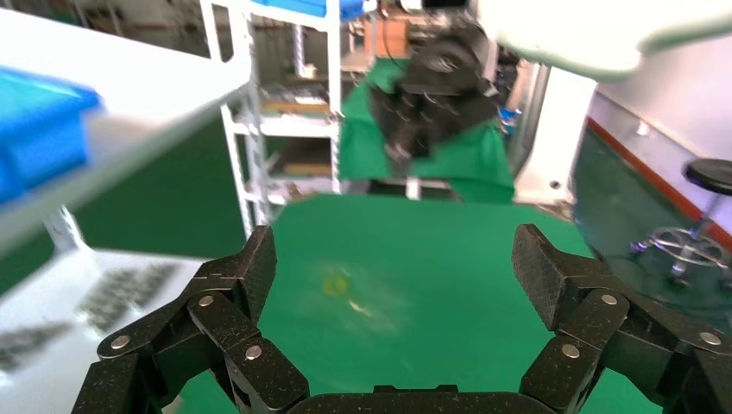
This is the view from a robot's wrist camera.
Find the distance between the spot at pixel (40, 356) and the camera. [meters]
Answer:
0.606 meters
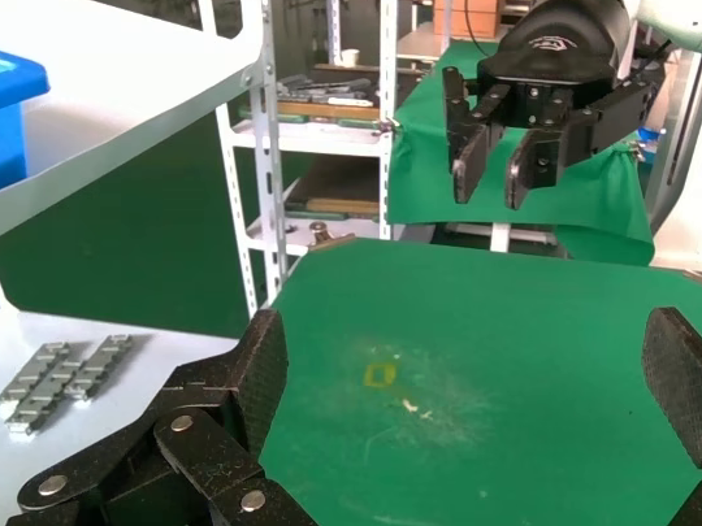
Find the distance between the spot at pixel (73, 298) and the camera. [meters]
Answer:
2.328 meters
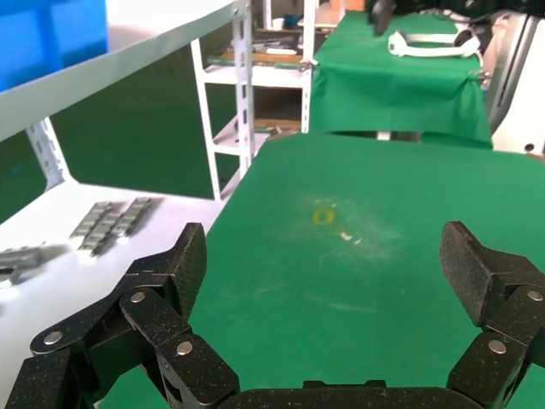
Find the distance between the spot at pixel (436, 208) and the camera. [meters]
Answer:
0.589 meters
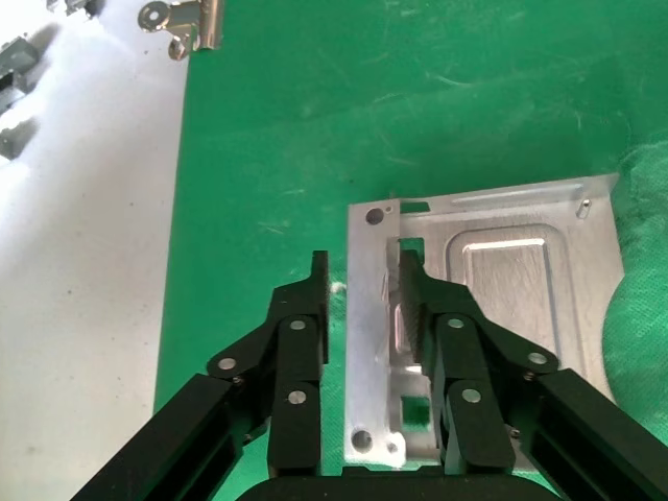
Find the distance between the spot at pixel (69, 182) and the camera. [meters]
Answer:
0.489 meters
